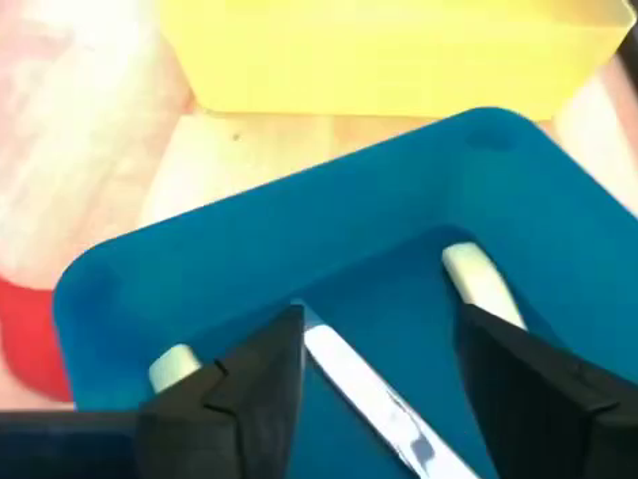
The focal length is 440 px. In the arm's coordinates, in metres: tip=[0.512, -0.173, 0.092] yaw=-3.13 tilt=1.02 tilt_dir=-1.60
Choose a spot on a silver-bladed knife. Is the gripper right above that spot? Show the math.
Silver-bladed knife: at (368, 395)
Spot straight below the gripper: (349, 424)
Error right in the picture ≈ 0.008 m
Error up in the picture ≈ 0.010 m
Picture right, in the arm's axes = (cos(yaw), sin(yaw)) = (cos(-3.13), sin(-3.13)) = (-1.000, -0.012)
Picture up, in the arm's axes = (-sin(yaw), cos(yaw)) = (0.012, -1.000)
Move = error right × picture right + error up × picture up = 0.008 × (-1.000, -0.012) + 0.010 × (0.012, -1.000) = (-0.008, -0.010) m
Goal = tip + move = (0.512, -0.173) + (-0.008, -0.010) = (0.504, -0.183) m
Distance to move = √((-0.008)² + (-0.010)²) = 0.013 m
Lined up (within 0.02 m)? 0.013 < 0.02, so yes
